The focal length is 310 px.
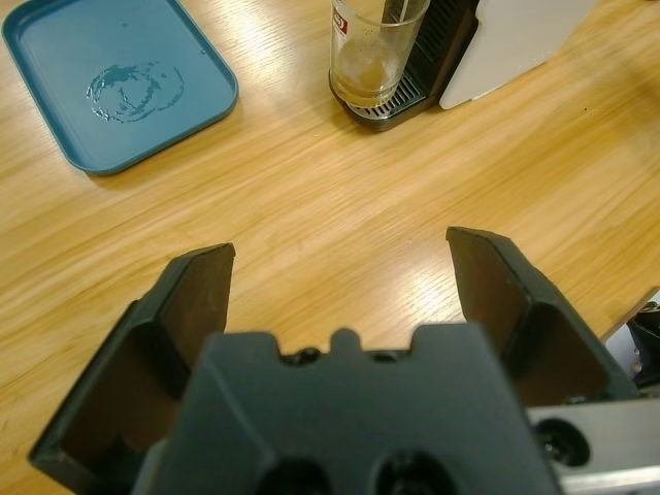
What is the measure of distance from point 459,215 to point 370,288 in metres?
0.117

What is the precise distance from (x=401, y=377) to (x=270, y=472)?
23mm

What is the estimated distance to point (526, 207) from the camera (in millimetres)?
311

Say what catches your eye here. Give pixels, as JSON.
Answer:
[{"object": "glass", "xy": [373, 50]}]

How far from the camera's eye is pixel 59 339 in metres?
0.243

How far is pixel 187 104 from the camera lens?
0.977 feet

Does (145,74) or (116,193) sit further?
(145,74)

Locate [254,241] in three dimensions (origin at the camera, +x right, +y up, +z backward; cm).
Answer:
(-7.5, 2.3, -27.6)

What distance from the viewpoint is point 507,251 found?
0.296 feet

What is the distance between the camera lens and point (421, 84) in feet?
0.973

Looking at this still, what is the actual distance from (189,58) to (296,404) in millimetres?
380

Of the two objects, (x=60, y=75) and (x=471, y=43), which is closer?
(x=471, y=43)

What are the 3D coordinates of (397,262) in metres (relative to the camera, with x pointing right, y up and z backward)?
(0.057, 0.005, -0.285)

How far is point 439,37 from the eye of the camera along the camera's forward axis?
24.8cm

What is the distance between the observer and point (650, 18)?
40.4 centimetres

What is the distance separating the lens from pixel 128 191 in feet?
0.903

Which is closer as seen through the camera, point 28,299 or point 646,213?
point 28,299

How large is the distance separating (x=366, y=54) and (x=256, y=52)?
15.0cm
